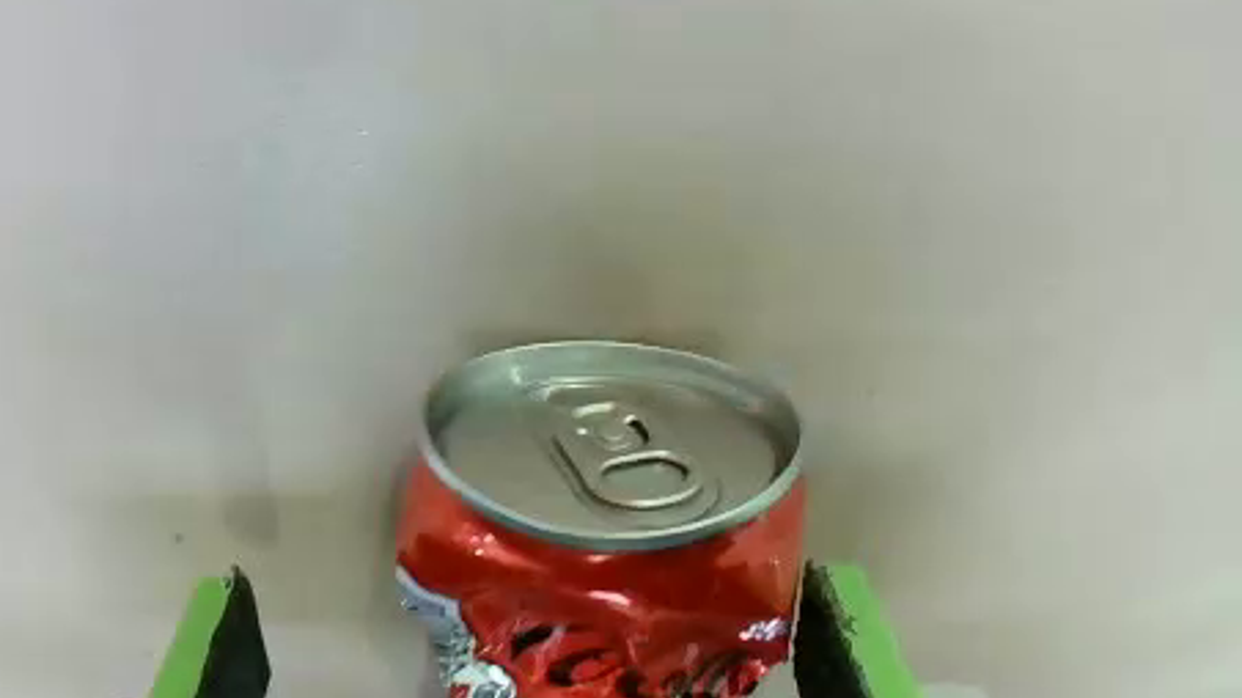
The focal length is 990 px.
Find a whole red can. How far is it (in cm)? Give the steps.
Position in the image: (605, 493)
Opposite edges: (427, 624), (787, 641)
Size in the image = √((787 − 427)² + (641 − 624)²) = 360 px
Actual size ≈ 4.9 cm
Depth = focal length × actual size / size in the image = 990 × 4.9 / 360 = 13.5 cm
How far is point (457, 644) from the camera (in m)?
0.132
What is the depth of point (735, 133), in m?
0.144
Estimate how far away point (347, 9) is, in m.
0.138
